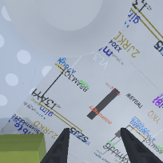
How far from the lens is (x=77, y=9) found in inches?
8.94

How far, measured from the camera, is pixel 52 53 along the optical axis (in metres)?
0.23

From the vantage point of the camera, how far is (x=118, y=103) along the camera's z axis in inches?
10.84

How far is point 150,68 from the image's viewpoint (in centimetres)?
25.7

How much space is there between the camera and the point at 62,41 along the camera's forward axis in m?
0.23

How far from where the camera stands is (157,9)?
232mm

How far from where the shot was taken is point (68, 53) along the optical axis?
9.02 inches
